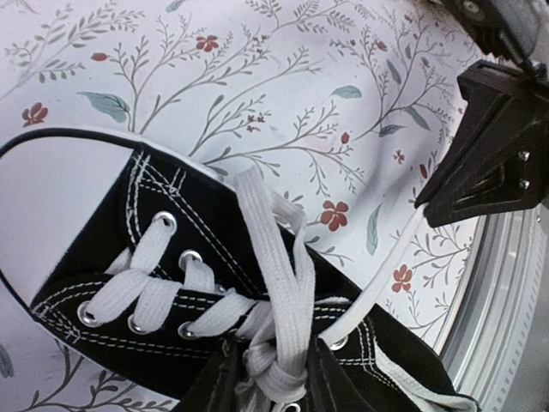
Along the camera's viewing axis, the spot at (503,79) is 11.8 centimeters out.
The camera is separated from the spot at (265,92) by 15.7 centimeters.
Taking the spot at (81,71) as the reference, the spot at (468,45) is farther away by 16.1 centimeters.
